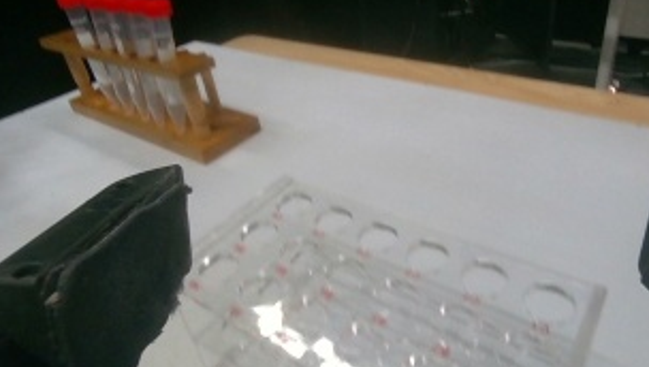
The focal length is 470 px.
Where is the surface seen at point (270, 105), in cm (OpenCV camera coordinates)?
(-5.6, -8.2, 48.8)

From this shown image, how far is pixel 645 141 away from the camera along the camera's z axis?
0.34m

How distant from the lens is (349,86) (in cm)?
50.1

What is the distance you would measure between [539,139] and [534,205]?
0.287 ft

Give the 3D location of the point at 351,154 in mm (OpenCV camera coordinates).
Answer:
(23, -24, 387)

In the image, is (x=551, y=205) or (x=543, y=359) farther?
(x=551, y=205)

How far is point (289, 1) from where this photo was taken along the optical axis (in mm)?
1642

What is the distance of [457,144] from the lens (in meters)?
0.38

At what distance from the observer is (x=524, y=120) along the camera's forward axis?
1.279 ft

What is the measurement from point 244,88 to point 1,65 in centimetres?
73.8

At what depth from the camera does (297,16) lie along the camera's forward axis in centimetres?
168.2

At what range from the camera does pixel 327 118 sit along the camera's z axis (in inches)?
17.53

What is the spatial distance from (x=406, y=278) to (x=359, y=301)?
2.0cm

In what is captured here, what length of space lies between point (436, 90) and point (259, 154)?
0.19m

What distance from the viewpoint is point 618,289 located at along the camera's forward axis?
23.7cm

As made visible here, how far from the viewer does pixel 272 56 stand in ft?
2.00

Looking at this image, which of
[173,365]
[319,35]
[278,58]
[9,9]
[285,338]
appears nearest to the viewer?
[285,338]

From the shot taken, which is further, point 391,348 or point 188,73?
point 188,73

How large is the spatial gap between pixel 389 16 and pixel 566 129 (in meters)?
1.29

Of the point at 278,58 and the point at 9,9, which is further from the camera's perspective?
the point at 9,9

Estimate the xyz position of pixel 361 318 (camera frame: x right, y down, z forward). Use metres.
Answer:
(0.014, 0.048, 0.167)

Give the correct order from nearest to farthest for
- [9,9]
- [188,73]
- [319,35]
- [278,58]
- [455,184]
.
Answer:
[455,184], [188,73], [278,58], [9,9], [319,35]

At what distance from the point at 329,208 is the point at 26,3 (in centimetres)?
107.5
